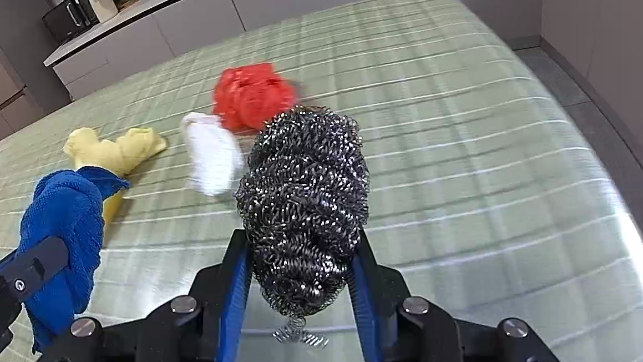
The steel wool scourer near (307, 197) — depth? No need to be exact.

Roughly 10 cm from the viewpoint.

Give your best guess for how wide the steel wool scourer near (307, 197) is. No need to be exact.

It's about 4 cm across.

